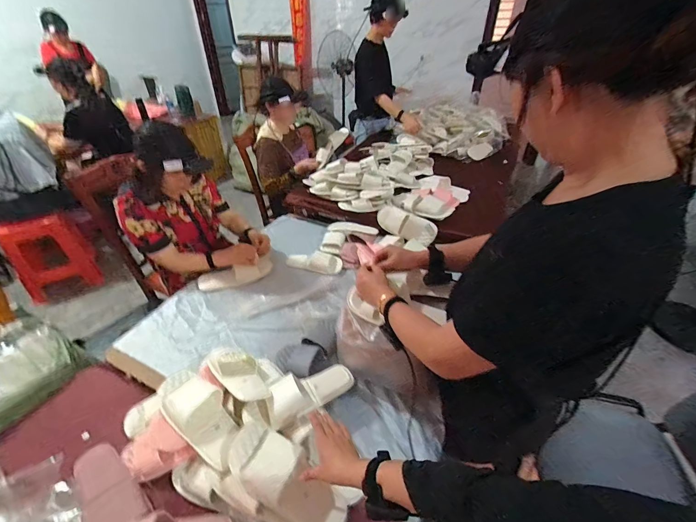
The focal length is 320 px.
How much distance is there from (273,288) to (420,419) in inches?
25.15

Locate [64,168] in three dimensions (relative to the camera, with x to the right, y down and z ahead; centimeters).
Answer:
(-175.8, -57.6, 197.1)

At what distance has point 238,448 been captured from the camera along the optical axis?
0.638 metres

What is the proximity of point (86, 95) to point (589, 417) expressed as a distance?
2843 mm

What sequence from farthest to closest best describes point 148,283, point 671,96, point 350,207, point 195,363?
point 148,283, point 350,207, point 195,363, point 671,96

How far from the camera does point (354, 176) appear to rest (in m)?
1.325

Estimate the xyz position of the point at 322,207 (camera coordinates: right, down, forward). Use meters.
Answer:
(-0.112, -0.240, 1.417)

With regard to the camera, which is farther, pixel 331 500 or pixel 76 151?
pixel 76 151

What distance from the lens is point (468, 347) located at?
0.466 m

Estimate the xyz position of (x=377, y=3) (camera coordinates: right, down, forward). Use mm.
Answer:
(150, -1315, 1612)

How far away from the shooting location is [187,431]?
65.6cm

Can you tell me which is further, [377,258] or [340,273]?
[340,273]

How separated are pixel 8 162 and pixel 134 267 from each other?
0.851m

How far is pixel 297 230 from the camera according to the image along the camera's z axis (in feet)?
4.587

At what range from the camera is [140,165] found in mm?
1019

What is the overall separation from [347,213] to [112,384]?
965 millimetres

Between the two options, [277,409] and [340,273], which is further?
[340,273]

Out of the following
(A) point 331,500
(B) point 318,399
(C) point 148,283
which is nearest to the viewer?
(A) point 331,500

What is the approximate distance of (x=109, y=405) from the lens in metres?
0.798

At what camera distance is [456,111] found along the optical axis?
1851 mm

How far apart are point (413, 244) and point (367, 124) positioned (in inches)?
40.22

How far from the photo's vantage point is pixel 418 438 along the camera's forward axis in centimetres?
74.2

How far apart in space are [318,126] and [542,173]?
254.1cm
